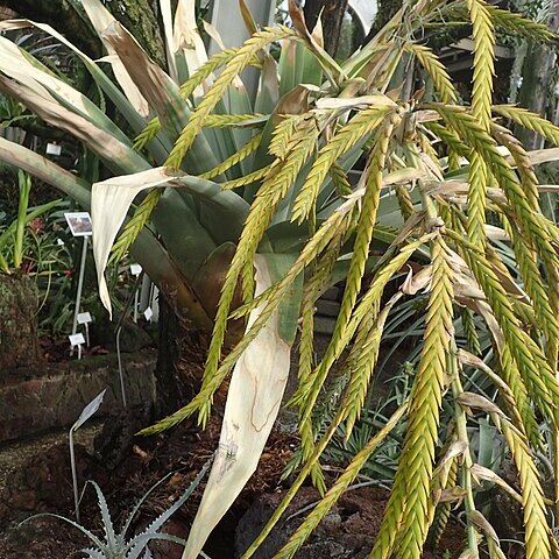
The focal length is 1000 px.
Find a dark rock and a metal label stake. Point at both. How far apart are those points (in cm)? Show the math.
Dark rock: at (120, 434), depth ≈ 216.1 cm
Metal label stake: at (85, 232), depth ≈ 353.4 cm
Offset in the image plane ≈ 60.5 cm
Depth offset = 353.4 - 216.1 = 137.3 cm
Straight-line distance = √(offset in the image plane² + depth offset²) = √(60.5² + 137.3²) = 150.0 cm
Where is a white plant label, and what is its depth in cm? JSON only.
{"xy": [89, 410], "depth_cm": 195.9}
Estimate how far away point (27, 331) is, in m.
3.791
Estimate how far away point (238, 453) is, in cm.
142.6
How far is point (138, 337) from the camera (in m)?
4.235
